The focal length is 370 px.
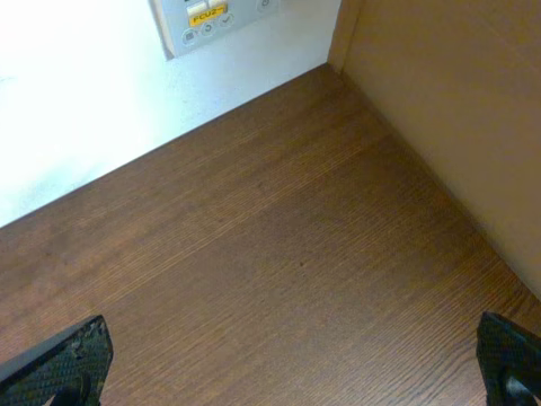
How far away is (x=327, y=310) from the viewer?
404 mm

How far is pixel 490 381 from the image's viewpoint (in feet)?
0.284

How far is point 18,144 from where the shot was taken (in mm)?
354

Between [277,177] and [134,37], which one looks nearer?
[134,37]

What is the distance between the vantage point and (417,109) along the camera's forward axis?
0.458m

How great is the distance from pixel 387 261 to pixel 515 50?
0.820 ft

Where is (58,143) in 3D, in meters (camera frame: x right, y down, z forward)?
(-0.217, -0.061, 0.381)

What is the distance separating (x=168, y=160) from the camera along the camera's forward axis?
0.471m

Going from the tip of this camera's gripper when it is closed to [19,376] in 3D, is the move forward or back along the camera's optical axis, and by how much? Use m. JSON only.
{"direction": "back", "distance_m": 0.028}

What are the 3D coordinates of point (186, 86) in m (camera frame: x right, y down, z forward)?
(-0.095, -0.133, 0.418)

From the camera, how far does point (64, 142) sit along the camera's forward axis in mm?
384

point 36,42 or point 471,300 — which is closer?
point 36,42

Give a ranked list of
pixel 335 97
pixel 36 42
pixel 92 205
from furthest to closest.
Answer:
1. pixel 335 97
2. pixel 92 205
3. pixel 36 42

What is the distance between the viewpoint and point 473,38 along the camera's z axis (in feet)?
1.154

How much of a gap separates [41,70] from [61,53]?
0.072 feet

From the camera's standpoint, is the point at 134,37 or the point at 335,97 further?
the point at 335,97

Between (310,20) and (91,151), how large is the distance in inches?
11.89

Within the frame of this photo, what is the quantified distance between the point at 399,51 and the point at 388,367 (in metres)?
0.366

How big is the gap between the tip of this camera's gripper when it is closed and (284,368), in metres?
0.317

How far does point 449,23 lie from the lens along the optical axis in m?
0.366

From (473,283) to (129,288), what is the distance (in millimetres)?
397

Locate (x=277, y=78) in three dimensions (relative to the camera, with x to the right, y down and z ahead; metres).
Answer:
(0.011, -0.173, 0.506)

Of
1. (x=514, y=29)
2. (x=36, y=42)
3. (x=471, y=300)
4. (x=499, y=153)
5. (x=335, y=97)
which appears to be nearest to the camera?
(x=36, y=42)

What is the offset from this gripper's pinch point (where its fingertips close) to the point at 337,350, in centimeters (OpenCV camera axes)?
(6.8, 12.3, 29.4)

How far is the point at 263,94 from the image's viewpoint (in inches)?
20.35

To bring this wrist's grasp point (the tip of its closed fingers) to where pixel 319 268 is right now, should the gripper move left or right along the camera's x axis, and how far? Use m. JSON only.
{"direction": "right", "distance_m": 0.054}

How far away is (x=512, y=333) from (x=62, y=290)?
17.14 inches
